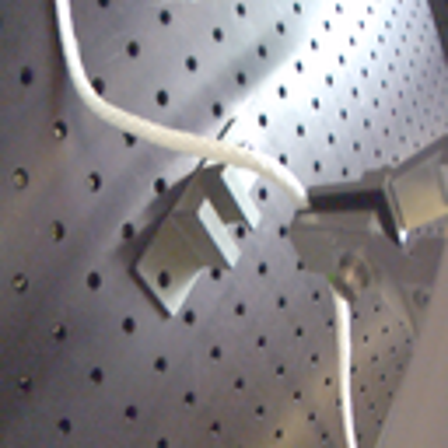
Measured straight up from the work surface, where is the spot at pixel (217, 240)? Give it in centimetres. 2.8 cm
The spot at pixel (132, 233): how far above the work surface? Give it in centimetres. 0.0 cm
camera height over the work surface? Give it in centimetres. 16.9 cm
